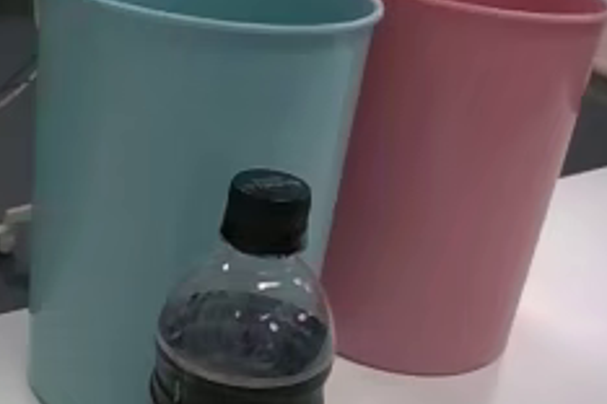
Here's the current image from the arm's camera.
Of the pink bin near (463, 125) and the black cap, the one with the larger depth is the pink bin.
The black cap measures 1 in across.
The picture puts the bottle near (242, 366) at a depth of 14 in.
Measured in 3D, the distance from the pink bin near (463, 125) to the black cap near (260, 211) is 8 in.
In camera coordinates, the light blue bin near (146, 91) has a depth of 17 in.
